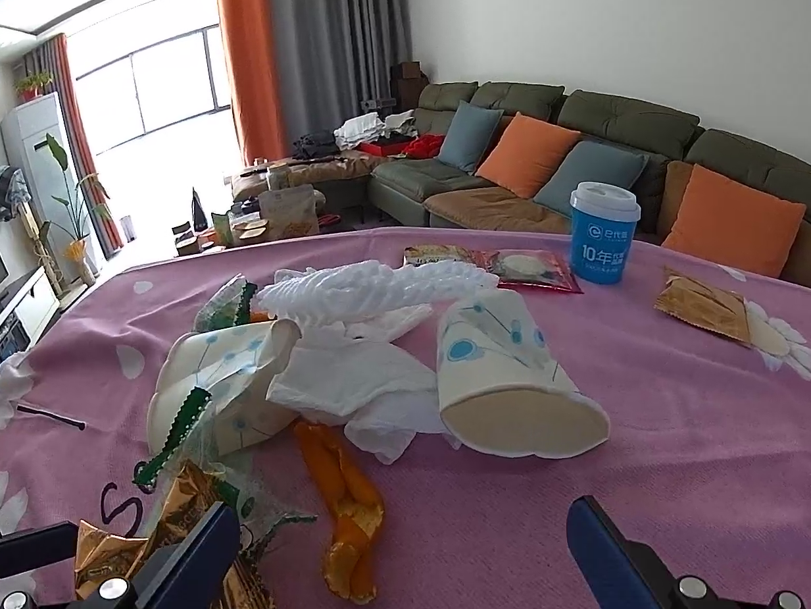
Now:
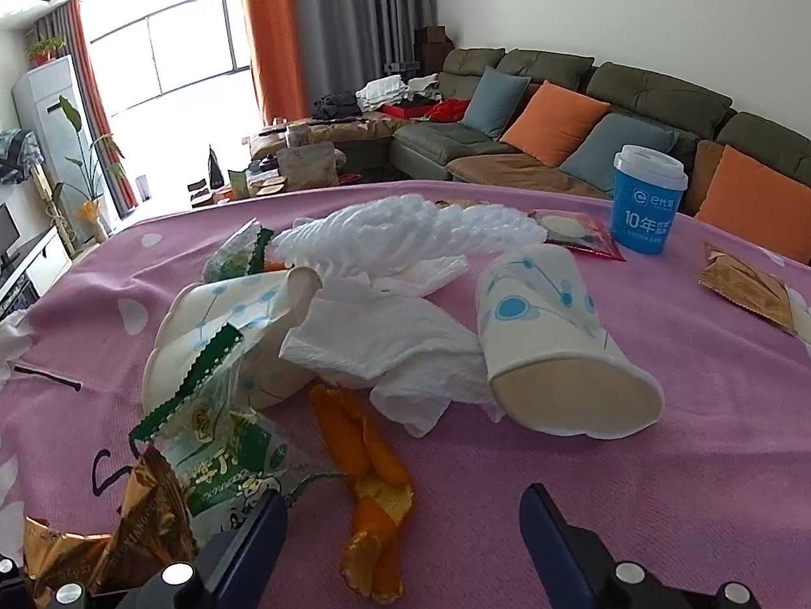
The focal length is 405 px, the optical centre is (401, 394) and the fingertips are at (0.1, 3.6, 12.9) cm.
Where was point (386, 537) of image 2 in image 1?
[361, 547]
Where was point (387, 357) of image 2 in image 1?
[358, 397]
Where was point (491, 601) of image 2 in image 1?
[455, 601]
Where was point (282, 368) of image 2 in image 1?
[269, 409]
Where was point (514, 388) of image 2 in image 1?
[463, 418]
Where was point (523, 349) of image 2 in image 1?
[468, 385]
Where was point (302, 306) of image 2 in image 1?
[284, 354]
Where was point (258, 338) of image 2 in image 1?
[248, 383]
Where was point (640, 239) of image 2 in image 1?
[597, 271]
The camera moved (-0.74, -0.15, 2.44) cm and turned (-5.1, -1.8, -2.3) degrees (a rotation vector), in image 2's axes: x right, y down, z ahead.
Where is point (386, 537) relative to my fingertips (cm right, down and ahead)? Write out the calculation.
In image 1: (361, 547)
Lens distortion: too large to triangulate
Depth ~ 11.4 cm
Right of the camera ~ -0.4 cm
Down from the camera ~ 4.2 cm
From the fingertips = (right, down, depth) - fingertips = (-0.4, 4.2, 11.4) - (0.1, 3.6, 12.9) = (-0.5, 0.6, -1.5) cm
Would the fingertips close on that exact spot? yes
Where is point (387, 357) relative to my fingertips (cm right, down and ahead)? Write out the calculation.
In image 1: (358, 397)
Lens distortion: small
With the camera's turn undone = (358, 397) rotated by (5.1, 1.8, 2.3) degrees = (371, 359)
Disparity in x = 371 - 387 = -16 px
Pixels from centre = 371 - 401 = -30 px
Depth = (focal length * move right - pixels from centre * move ahead) / disparity = (405 * (-0.74) - (-30) * 2.44) / (-16) = (-299.7 - (-73.2)) / (-16) = -226.5 / (-16) = 14.2 cm
Right of the camera = (x - centre x) * depth / focal length = (387 - 401) * 14.2 / 405 = -0.5 cm
Down from the camera = (y - centre y) * depth / focal length = (357 - 394) * 14.2 / 405 = -1.3 cm
From the fingertips = (right, down, depth) - fingertips = (-0.5, -1.3, 14.2) - (0.1, 3.6, 12.9) = (-0.6, -4.9, 1.3) cm
Would the fingertips close on that exact spot? no
